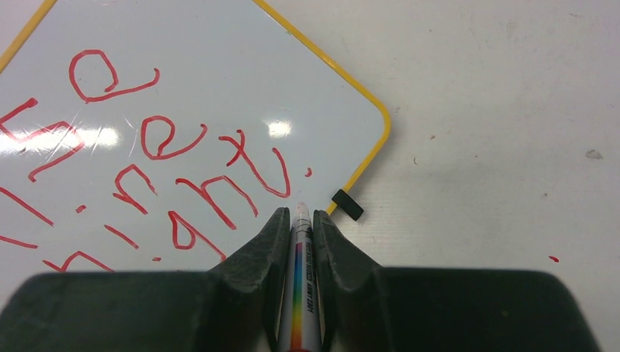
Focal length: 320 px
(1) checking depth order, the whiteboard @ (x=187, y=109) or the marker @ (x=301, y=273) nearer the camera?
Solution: The marker
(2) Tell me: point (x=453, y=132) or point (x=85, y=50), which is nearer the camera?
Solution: Point (x=85, y=50)
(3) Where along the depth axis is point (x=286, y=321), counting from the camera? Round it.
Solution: 8 cm
